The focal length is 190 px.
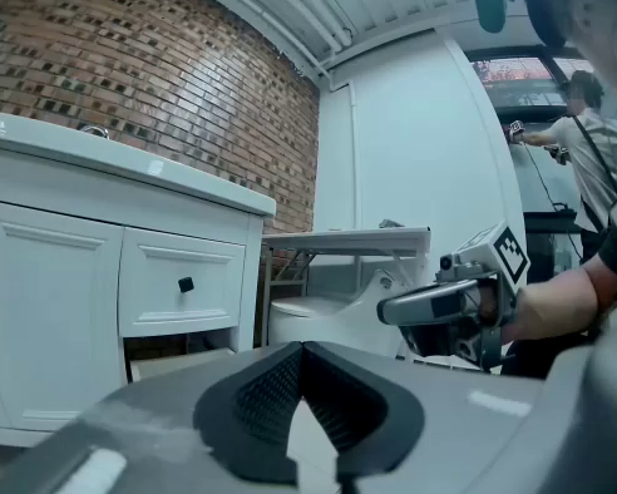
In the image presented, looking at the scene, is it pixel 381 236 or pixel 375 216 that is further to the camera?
pixel 375 216

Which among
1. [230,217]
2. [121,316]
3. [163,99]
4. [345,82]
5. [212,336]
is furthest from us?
[345,82]

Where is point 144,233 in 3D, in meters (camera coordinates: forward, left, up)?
(0.299, 0.324, 0.025)

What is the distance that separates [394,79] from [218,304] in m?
1.88

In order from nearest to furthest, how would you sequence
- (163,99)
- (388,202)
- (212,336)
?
(212,336)
(163,99)
(388,202)

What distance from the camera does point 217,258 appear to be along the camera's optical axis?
1.395 feet

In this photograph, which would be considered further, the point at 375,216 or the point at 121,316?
the point at 375,216

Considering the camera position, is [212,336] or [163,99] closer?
[212,336]

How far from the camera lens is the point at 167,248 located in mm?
337

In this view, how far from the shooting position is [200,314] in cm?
39.6

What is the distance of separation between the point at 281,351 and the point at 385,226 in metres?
0.60

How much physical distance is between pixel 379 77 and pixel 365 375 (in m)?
1.96

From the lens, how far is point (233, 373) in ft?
0.22

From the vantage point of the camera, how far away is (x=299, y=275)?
119.0 centimetres

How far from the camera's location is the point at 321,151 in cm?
145.9

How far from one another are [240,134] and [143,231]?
34.78 inches

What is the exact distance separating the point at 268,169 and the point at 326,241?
67.1 cm

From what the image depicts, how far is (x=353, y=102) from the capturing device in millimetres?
1322

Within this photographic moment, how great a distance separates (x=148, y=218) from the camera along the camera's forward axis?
1.007 feet

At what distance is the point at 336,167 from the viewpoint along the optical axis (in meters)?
1.36

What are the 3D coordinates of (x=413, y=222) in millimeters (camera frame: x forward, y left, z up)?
(1029, -607, 139)

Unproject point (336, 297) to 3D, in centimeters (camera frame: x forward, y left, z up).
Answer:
(102.6, -15.7, -28.0)

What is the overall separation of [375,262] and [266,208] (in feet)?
2.66
